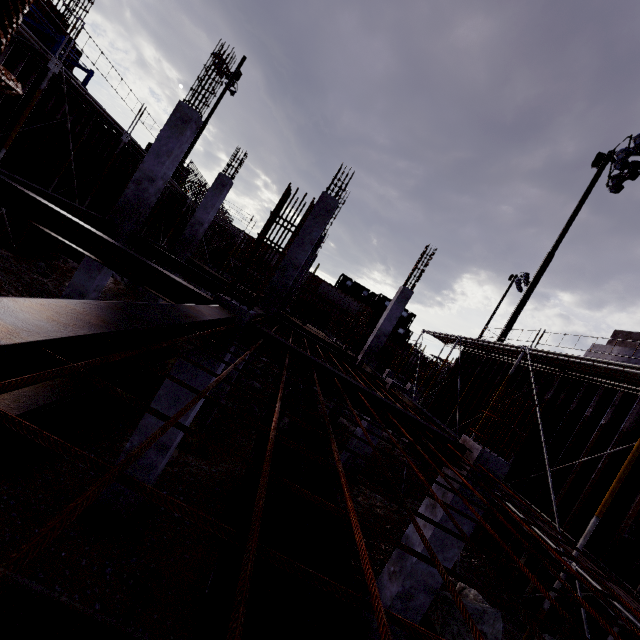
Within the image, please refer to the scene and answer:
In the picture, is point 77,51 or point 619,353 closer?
point 619,353

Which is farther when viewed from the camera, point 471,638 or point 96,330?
point 471,638

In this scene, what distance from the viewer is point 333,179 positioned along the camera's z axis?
10.0 m

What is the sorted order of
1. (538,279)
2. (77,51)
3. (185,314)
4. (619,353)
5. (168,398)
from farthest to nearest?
1. (77,51)
2. (538,279)
3. (619,353)
4. (168,398)
5. (185,314)

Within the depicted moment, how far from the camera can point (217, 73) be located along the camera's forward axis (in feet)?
31.6

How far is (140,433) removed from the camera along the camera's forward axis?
4.93 meters

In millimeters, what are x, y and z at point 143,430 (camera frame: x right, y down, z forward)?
(-2719, 1702, 4930)

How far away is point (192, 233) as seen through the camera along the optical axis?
47.7 ft

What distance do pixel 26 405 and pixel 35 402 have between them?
0.15ft

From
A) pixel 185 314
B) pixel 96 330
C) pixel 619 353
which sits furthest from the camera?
pixel 619 353

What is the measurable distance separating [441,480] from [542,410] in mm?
6271

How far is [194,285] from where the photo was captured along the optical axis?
767 inches

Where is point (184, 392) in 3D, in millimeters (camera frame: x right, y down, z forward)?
(-2097, 1122, 4953)

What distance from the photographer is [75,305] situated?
1.65 m

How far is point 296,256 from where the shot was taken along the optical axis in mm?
9961

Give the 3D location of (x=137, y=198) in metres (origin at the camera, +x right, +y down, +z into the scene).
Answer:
(-5.45, -3.63, 9.56)

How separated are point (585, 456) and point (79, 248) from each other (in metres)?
12.0

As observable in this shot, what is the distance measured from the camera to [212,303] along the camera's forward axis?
4938mm

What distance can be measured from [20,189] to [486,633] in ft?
34.2

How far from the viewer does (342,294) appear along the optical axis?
42406 mm

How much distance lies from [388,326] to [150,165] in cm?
1129

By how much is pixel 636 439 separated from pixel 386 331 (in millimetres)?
9181
